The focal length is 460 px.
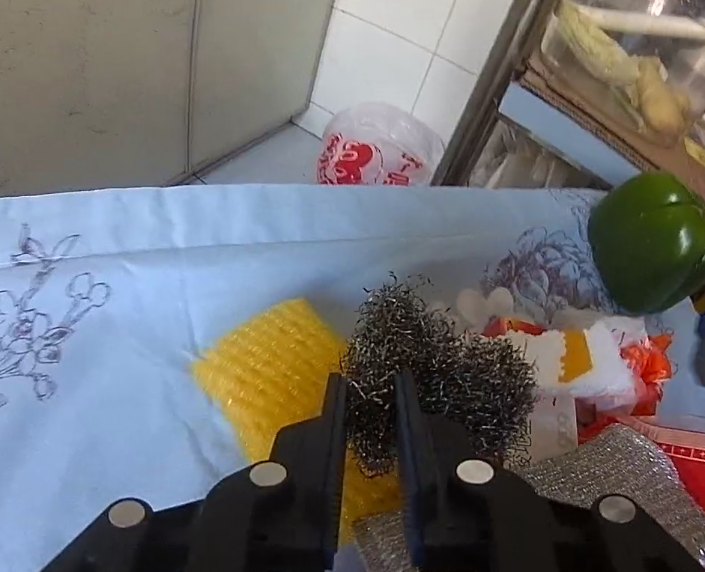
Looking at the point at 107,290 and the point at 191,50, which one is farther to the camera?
the point at 191,50

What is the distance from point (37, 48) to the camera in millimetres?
401

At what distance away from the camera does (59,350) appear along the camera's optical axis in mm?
162

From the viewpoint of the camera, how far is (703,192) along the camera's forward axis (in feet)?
1.150

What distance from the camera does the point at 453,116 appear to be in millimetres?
879

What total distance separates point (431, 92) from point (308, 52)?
28.5cm

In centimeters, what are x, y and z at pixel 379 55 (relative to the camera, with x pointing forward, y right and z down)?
(88.2, 5.3, -48.2)

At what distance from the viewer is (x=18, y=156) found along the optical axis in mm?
472

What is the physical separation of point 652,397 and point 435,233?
0.477 ft

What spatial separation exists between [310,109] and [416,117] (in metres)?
0.285

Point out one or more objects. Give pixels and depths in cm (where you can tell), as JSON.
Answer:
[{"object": "metal shelf rack", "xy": [534, 2], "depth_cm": 32.9}, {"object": "blue floral tablecloth", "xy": [24, 332], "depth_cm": 16.0}, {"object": "clear container", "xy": [653, 63]}, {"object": "yellow sponge", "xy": [275, 370], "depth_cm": 15.1}, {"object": "steel wool scourer", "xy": [436, 370], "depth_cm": 14.0}]

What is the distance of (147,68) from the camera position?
582mm

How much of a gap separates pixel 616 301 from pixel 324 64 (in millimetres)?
897

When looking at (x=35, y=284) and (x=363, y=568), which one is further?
(x=35, y=284)

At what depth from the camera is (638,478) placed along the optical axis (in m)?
0.137

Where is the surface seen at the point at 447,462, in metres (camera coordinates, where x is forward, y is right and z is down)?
(0.084, 0.018, 0.034)

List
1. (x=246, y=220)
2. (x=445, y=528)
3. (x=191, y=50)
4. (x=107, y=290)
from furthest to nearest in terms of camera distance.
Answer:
(x=191, y=50), (x=246, y=220), (x=107, y=290), (x=445, y=528)

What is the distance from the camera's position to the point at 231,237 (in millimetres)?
212
